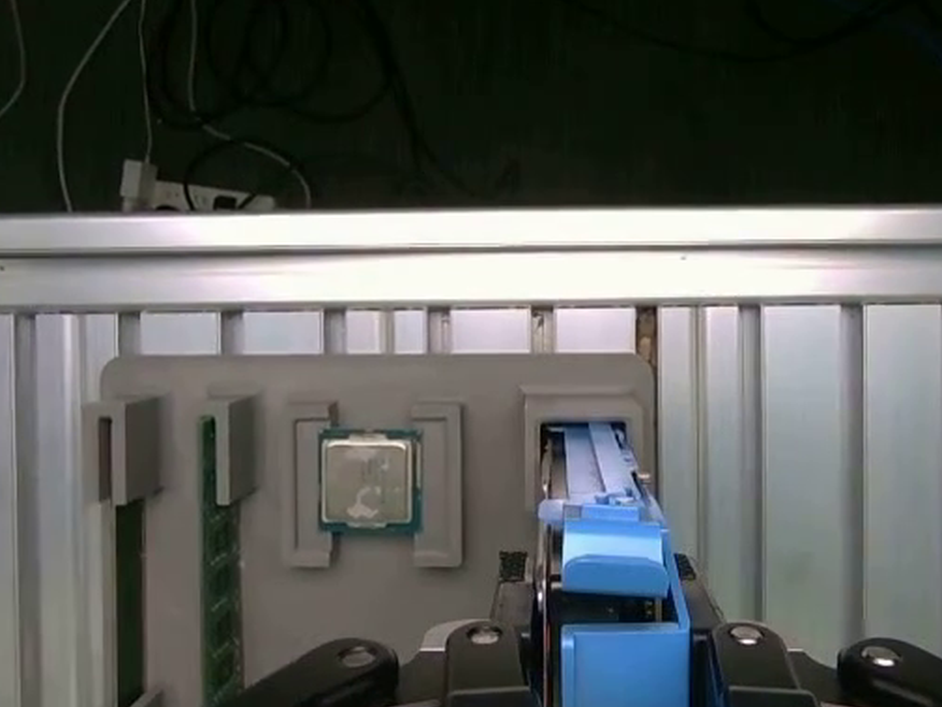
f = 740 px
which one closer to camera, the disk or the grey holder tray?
the disk
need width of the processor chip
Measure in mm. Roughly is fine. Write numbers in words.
thirty-six millimetres
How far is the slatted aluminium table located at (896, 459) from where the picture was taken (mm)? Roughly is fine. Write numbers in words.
two hundred eighty-seven millimetres
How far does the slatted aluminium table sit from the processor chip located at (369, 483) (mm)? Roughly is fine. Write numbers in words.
two hundred one millimetres
